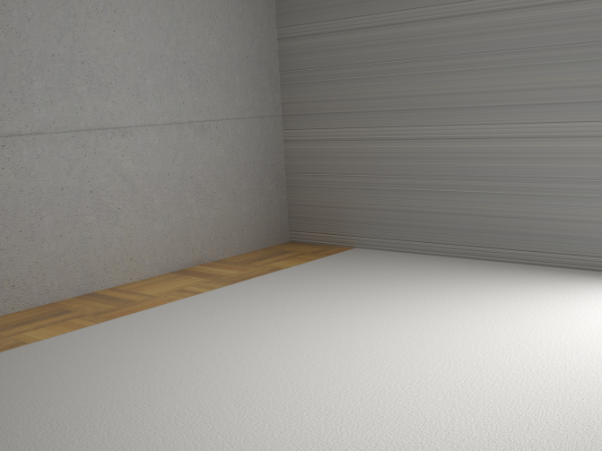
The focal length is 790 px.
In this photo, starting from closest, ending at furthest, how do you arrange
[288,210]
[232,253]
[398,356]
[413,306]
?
1. [398,356]
2. [413,306]
3. [232,253]
4. [288,210]

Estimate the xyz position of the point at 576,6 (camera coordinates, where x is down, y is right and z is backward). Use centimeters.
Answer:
(-139, 175, -489)

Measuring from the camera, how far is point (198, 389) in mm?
3490

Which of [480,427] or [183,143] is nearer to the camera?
[480,427]

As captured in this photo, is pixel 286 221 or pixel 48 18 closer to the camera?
pixel 48 18

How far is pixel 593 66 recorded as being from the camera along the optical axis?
4.89 meters

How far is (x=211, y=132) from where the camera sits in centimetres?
613

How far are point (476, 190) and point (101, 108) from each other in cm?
267

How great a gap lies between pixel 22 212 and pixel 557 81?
11.5 ft

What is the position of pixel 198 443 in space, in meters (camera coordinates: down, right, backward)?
(0.77, -0.36, -2.96)

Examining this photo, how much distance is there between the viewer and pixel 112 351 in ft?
13.5

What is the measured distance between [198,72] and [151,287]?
1.68 metres

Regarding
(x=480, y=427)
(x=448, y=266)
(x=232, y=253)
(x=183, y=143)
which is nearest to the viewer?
(x=480, y=427)

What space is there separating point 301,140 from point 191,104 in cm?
108

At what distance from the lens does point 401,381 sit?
343 cm

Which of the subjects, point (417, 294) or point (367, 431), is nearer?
point (367, 431)

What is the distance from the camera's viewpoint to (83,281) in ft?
17.7

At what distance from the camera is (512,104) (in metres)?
5.30

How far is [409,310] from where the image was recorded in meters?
4.49

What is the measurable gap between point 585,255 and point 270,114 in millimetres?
2786

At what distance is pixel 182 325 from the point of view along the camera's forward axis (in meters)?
4.49

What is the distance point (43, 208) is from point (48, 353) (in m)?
1.29

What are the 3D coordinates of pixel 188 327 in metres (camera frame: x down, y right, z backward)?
(0.55, -0.61, -4.44)
